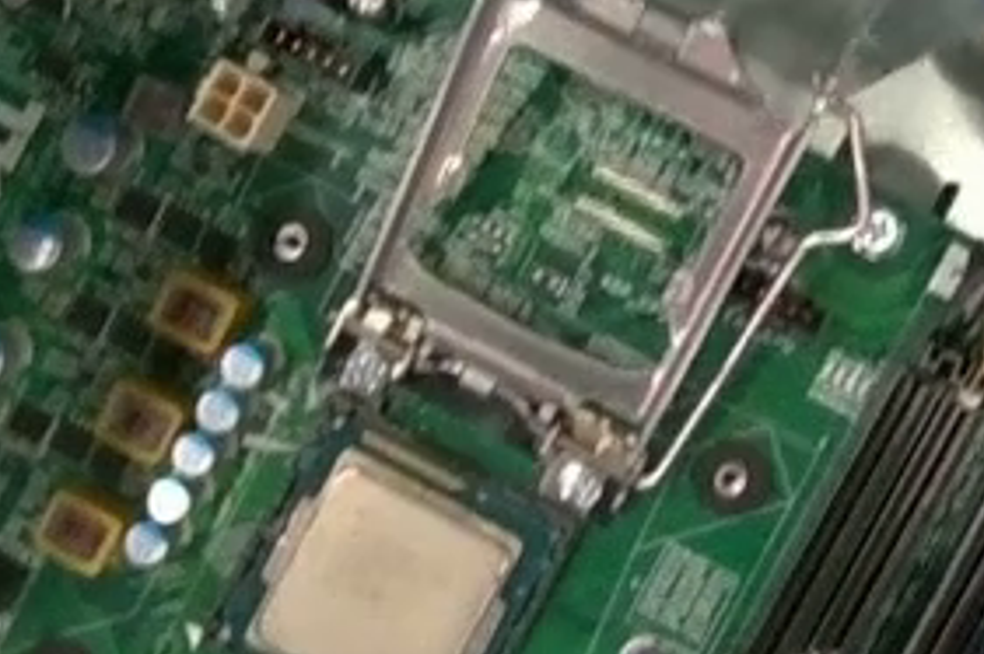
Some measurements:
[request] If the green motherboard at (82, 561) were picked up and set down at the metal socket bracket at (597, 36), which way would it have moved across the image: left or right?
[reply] Right.
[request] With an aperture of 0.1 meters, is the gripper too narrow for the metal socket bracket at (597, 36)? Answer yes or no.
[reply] No.
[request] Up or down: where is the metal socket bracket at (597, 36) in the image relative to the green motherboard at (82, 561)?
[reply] Up.
